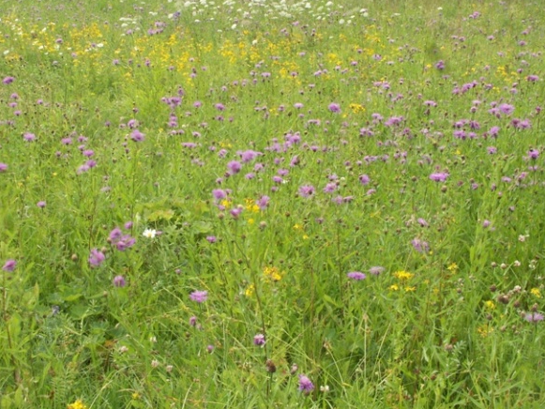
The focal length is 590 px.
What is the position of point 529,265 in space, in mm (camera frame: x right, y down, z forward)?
(1016, 237, 2437)

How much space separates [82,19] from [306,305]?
5.89 m

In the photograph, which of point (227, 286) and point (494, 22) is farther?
point (494, 22)

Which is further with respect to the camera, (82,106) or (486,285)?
(82,106)

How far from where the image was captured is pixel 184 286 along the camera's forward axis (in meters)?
2.33

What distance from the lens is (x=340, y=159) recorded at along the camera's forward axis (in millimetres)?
3204

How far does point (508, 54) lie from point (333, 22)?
2156 mm

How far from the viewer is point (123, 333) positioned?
2.17 m

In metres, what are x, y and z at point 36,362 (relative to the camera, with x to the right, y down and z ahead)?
(-0.82, 0.54, 1.98)

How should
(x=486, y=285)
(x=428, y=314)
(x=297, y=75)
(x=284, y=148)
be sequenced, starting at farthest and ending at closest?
(x=297, y=75)
(x=284, y=148)
(x=486, y=285)
(x=428, y=314)

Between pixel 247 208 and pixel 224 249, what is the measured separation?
0.26 metres

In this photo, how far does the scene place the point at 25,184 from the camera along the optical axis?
2.96m

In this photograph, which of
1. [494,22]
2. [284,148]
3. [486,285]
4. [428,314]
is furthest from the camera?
[494,22]

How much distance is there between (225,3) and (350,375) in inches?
262

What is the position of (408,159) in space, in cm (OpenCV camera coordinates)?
(74, -25, 327)

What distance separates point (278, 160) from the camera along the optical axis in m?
3.00

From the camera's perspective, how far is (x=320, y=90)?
15.3ft

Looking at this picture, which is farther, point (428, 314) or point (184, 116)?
point (184, 116)

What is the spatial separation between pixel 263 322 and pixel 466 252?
54.0 inches

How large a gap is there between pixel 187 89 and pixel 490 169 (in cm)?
232

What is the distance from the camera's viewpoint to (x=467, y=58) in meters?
5.78

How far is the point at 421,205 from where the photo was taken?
2730mm

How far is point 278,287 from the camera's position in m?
2.16
